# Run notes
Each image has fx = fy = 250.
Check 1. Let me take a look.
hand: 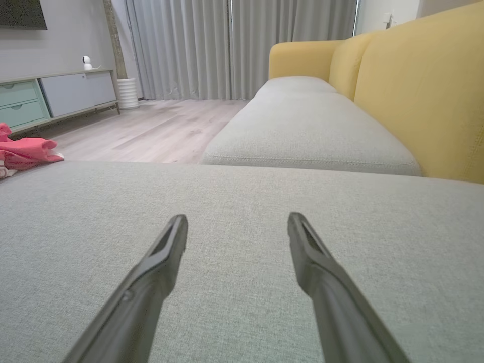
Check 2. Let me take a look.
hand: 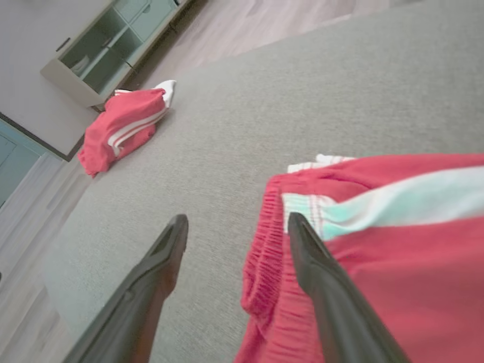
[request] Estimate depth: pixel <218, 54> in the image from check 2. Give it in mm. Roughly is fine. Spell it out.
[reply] one thousand four hundred seventy-six millimetres
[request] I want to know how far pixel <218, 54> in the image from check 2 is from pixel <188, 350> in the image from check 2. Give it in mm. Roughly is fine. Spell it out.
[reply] one thousand five hundred sixty-one millimetres
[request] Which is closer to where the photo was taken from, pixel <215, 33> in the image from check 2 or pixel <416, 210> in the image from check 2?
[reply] pixel <416, 210> in the image from check 2
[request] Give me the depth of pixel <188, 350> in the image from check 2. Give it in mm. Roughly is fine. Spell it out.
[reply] one hundred seventy millimetres
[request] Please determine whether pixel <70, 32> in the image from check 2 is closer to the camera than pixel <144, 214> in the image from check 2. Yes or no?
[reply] no
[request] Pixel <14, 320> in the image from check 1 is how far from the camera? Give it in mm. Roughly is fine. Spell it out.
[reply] one hundred eighty-three millimetres
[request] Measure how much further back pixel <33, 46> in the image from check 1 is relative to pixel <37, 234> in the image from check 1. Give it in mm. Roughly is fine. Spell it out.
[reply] one thousand nine hundred fifty-five millimetres
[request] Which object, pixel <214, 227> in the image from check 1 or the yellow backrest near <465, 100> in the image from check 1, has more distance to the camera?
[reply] the yellow backrest near <465, 100> in the image from check 1
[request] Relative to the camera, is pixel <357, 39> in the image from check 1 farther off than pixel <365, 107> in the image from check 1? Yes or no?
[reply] yes
